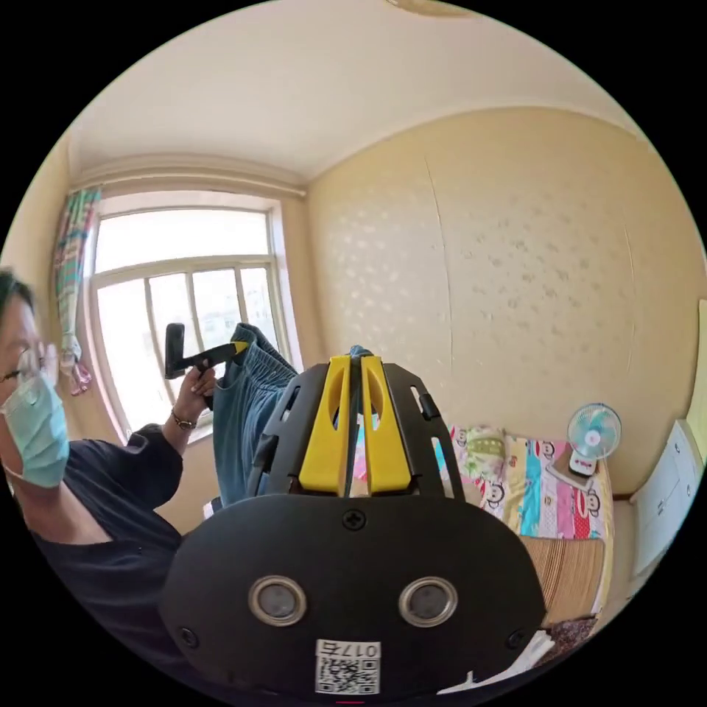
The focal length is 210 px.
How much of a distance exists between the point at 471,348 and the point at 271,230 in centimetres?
262.1

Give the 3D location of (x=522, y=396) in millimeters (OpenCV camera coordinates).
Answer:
(1445, 299, 1351)

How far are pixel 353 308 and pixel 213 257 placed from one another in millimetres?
1668

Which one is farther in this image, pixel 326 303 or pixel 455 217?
pixel 326 303

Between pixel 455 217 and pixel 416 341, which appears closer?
pixel 455 217

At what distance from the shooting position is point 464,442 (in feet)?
5.24

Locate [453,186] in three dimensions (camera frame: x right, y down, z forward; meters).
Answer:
(0.854, -1.429, 1.205)

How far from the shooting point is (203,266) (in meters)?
1.71

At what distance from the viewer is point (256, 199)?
182.8 cm

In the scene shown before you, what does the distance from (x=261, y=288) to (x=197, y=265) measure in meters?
0.80

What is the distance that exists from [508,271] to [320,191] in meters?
2.26

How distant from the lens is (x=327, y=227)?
83.66 inches

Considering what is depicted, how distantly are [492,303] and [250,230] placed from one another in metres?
2.71

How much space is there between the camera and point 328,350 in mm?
2662

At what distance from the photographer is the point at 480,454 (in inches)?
52.84

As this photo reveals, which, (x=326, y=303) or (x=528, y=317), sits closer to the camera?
(x=528, y=317)

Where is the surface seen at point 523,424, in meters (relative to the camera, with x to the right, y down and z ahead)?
(1.533, 0.562, 1.386)

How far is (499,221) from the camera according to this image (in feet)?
3.58

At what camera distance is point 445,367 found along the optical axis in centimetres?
176.3

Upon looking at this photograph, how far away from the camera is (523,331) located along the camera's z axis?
4.074ft

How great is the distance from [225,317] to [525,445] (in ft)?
10.45
